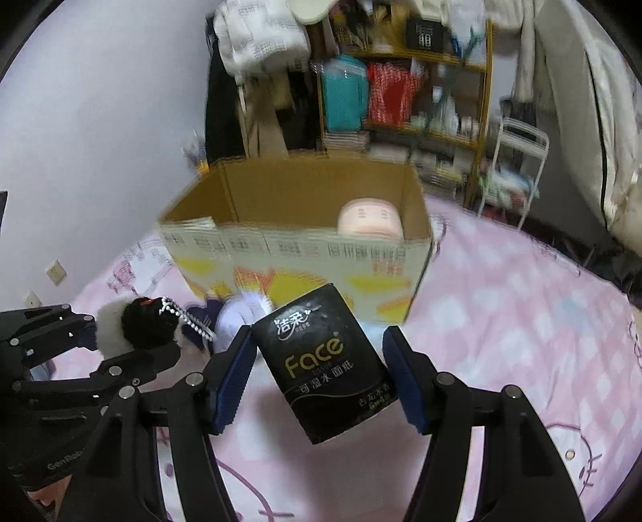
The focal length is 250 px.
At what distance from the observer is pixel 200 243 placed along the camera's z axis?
0.676ft

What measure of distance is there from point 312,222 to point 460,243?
224 mm

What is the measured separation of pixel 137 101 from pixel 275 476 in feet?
4.265

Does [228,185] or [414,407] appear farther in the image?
[228,185]

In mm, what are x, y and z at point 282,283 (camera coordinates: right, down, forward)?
(-34, 16, 226)

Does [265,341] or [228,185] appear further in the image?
[228,185]

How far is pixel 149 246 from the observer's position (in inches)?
15.24

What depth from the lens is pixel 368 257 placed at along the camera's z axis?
0.183 meters

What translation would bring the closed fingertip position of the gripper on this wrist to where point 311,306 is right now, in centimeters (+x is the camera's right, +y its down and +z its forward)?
(-0.5, -1.8, -1.5)

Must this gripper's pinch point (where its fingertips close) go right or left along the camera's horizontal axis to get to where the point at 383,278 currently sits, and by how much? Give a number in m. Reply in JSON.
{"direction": "right", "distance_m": 0.051}

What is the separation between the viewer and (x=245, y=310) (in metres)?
0.216

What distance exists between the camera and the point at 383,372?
0.098 metres

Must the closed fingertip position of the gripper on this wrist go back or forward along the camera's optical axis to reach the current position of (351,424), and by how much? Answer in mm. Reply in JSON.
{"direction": "back", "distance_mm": 40}

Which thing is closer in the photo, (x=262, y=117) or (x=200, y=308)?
(x=200, y=308)

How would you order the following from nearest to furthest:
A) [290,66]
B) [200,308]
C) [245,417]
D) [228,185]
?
1. [245,417]
2. [200,308]
3. [228,185]
4. [290,66]

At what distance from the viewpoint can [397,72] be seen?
2.253ft

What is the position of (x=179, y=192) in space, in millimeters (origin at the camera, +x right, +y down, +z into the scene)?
(-727, -384, 1103)

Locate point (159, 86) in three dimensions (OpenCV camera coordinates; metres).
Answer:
(-0.733, -0.827, 0.730)

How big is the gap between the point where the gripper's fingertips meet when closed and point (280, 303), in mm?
129

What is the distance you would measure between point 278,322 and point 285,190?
23.9 centimetres

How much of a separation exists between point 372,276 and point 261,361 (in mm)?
133

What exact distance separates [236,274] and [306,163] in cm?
15.6

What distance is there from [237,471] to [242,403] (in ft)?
0.220

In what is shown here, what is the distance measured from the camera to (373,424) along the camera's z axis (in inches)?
6.95

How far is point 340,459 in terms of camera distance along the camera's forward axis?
0.157 metres

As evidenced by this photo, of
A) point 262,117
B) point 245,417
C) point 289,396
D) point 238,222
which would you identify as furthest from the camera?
point 262,117

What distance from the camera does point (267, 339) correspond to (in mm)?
109
